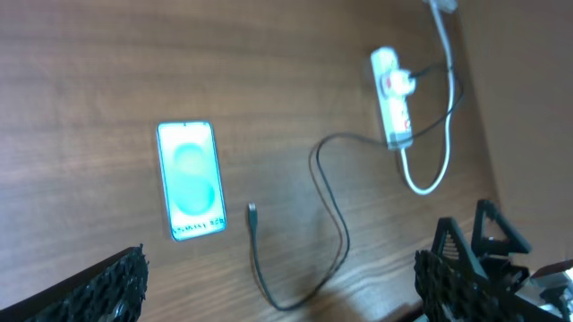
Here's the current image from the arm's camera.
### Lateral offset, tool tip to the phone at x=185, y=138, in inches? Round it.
From here, 5 inches left.

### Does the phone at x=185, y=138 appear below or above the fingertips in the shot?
In the shot, the phone at x=185, y=138 is above the fingertips.

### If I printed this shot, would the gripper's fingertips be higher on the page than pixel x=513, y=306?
Yes.

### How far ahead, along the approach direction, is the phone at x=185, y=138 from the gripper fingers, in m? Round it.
0.28 meters in the pointing direction.

